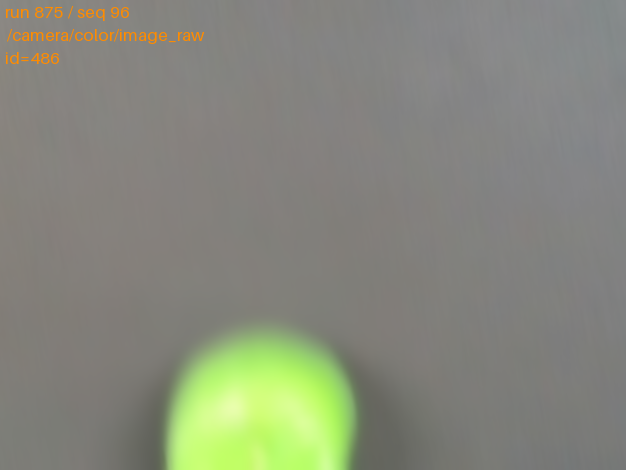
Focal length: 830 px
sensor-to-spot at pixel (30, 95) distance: 339 millimeters.
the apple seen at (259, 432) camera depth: 272 millimeters.
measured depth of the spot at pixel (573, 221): 351 millimeters.
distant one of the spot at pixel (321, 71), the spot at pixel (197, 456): The spot at pixel (321, 71).
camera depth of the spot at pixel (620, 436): 352 millimeters.
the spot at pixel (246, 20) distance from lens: 343 millimeters.
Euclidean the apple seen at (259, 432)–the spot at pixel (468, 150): 149 millimeters.
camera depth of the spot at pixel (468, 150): 348 millimeters.
